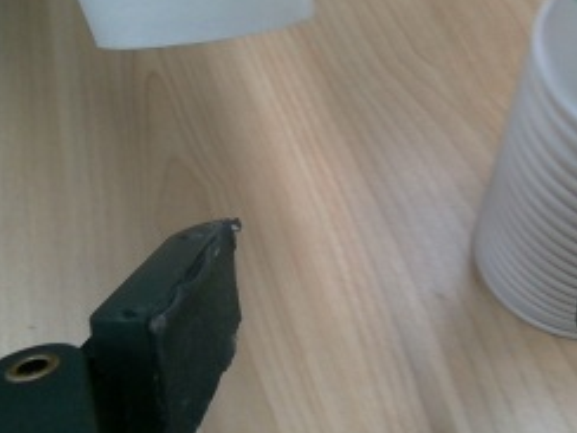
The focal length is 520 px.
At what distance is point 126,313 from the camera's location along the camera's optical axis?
0.071 meters

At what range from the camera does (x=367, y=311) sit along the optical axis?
185 mm

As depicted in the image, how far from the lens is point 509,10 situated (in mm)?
258

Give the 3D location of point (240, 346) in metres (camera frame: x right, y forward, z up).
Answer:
(-0.016, 0.186, -0.046)

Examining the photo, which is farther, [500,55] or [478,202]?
[500,55]

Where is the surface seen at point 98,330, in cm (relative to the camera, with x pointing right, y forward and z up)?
(-2.4, 7.0, -1.5)

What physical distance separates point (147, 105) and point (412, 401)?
0.597 ft

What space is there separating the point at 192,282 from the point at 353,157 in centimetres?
15.3

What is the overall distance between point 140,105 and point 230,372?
0.463 feet

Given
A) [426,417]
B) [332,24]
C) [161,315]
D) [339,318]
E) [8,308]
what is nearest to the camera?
[161,315]

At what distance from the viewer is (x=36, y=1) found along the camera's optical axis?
31.6cm

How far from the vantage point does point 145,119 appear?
0.833 feet

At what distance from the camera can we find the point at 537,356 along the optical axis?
6.49 inches

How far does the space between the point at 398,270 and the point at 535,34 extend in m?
0.102

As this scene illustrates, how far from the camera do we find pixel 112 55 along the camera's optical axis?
28.2 centimetres

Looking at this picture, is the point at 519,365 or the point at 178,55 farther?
the point at 178,55

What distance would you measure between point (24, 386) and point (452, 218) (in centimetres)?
16.5

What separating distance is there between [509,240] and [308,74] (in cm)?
14.0

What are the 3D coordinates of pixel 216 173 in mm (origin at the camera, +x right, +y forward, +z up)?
(-30, 230, 18)

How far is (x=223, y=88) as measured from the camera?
25.7cm

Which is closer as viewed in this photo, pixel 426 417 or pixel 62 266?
pixel 426 417

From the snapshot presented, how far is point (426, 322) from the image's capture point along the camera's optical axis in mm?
179

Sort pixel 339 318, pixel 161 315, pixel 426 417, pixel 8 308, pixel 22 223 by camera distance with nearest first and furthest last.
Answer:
1. pixel 161 315
2. pixel 426 417
3. pixel 339 318
4. pixel 8 308
5. pixel 22 223
